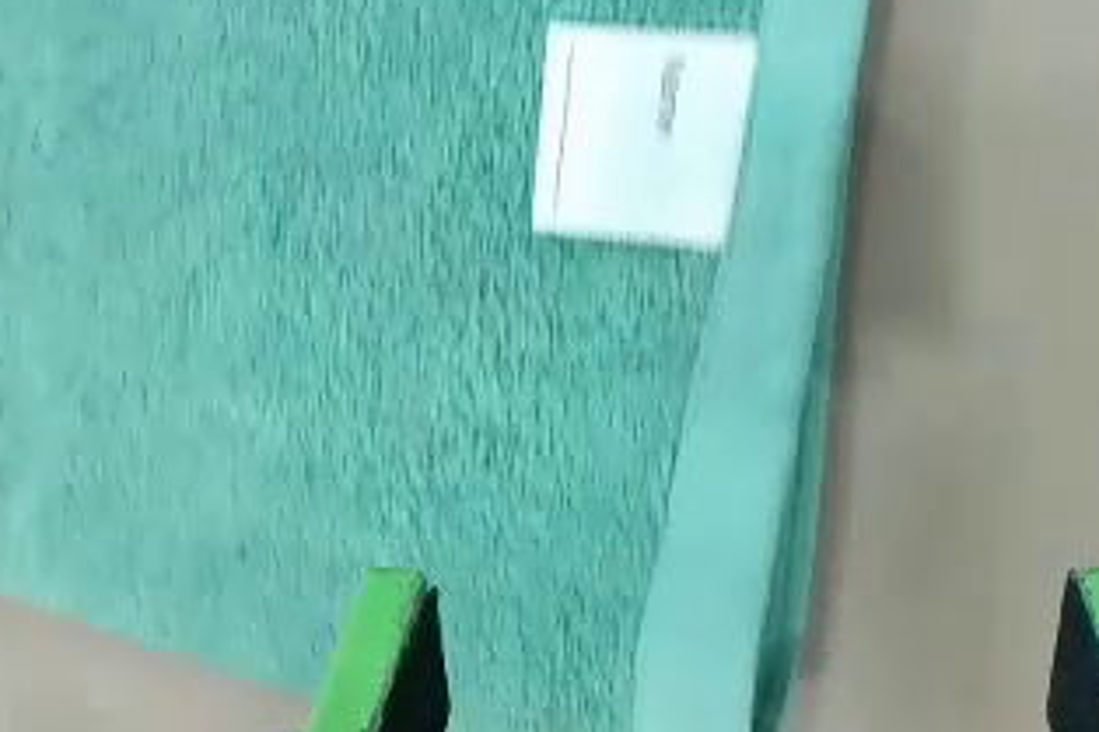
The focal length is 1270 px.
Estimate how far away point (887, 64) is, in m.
0.20
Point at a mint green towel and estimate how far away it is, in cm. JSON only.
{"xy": [68, 239], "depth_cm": 23.5}
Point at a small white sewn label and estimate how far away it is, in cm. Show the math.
Pixel: (645, 110)
Edge pixels: (635, 238), (654, 29)
Span in pixels = √((654 − 635)² + (238 − 29)²) = 210 px
Real span ≈ 3.4 cm
Depth = focal length × real span / span in pixels = 1270 × 3.4 / 210 = 20.6 cm
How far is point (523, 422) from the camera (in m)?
0.22
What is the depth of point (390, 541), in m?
0.23
